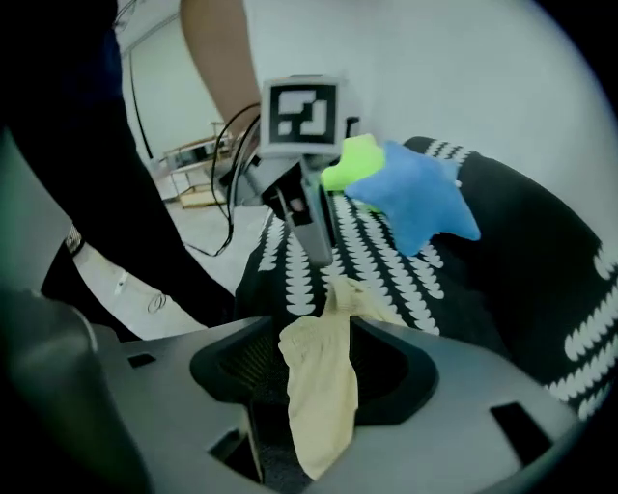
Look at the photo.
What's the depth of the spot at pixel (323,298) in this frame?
23.0 centimeters
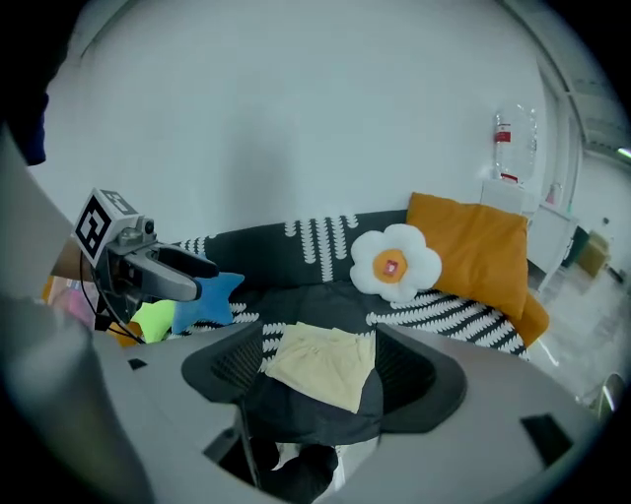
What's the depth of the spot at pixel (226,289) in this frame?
57.0 centimeters
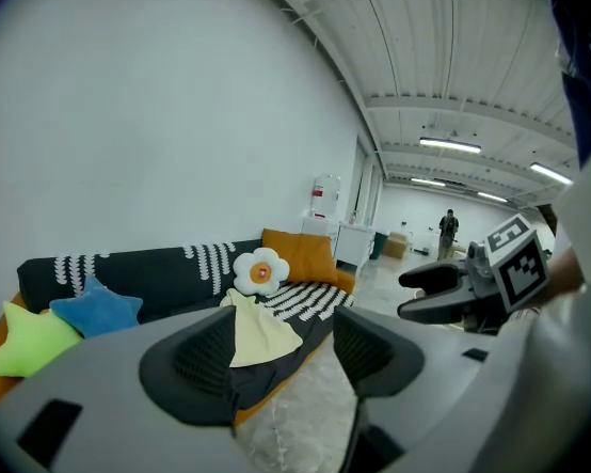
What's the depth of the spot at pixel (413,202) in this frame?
482.0 centimeters
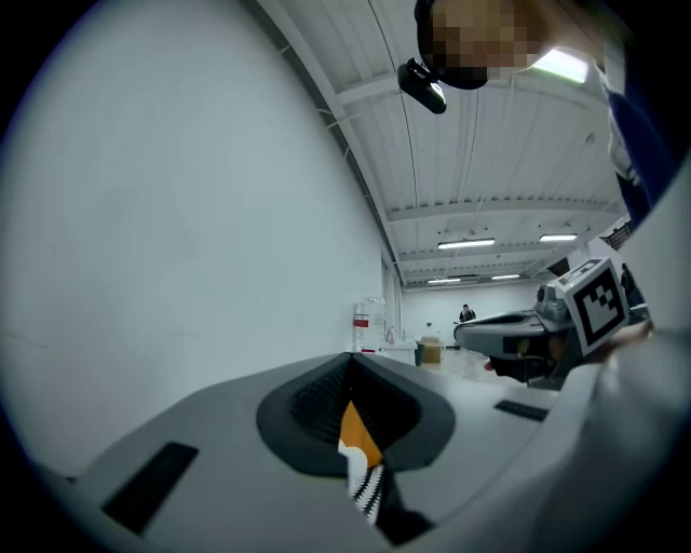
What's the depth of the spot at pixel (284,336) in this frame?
63.3 centimeters
